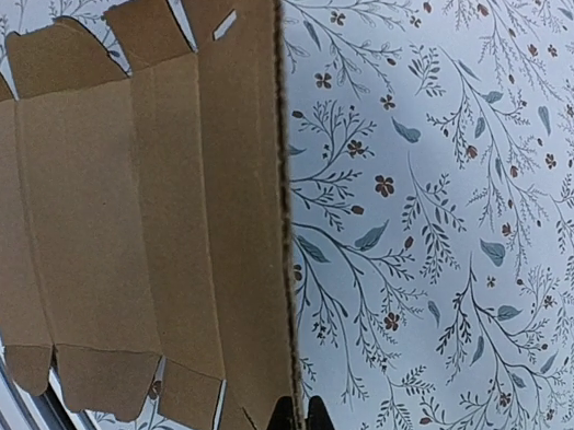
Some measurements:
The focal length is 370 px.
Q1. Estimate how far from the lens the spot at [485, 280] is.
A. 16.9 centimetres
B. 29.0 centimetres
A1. B.

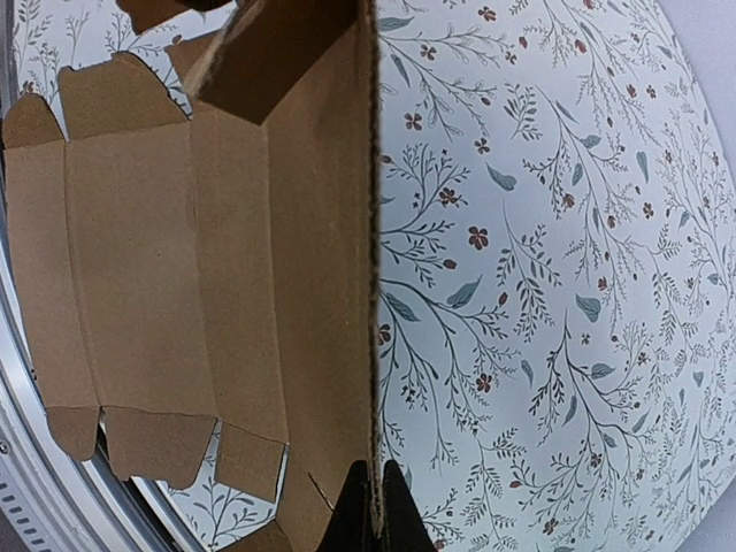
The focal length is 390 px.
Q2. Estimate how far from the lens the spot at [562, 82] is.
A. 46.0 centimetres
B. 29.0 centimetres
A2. B.

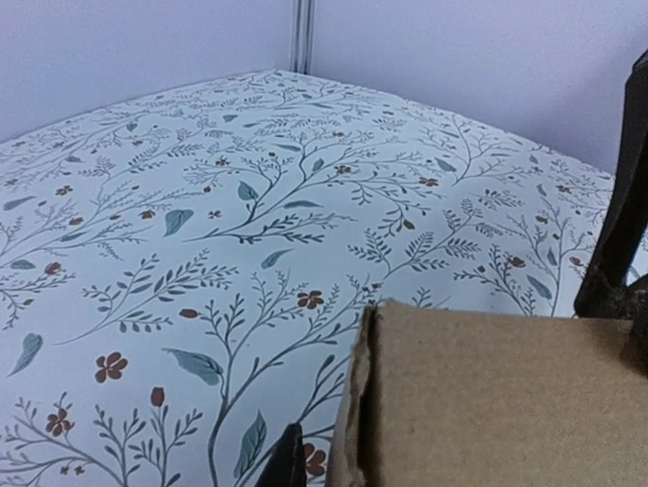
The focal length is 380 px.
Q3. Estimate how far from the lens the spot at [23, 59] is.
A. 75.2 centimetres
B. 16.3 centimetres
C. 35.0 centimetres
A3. C.

